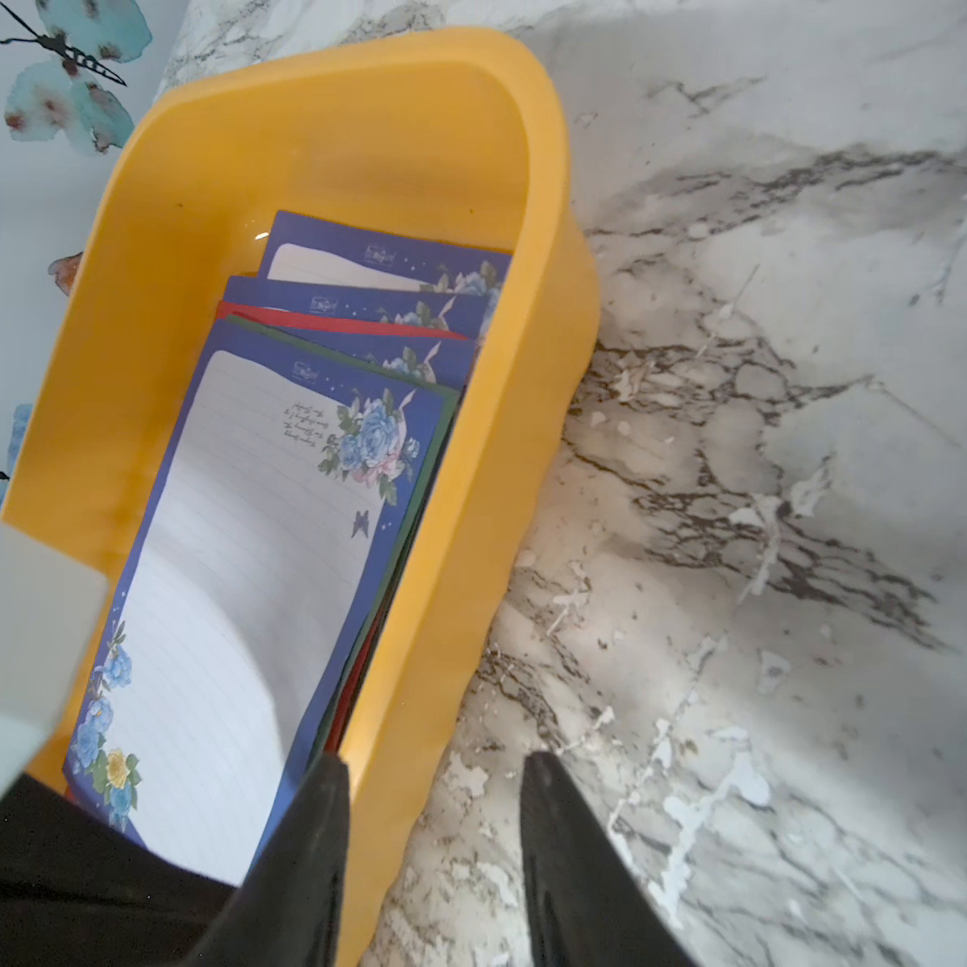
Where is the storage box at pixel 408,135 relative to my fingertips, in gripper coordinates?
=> left by 0.2 inches, up by 4.0 inches, forward by 5.3 inches
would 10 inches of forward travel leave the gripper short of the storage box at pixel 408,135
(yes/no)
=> no
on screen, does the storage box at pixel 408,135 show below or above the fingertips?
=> above
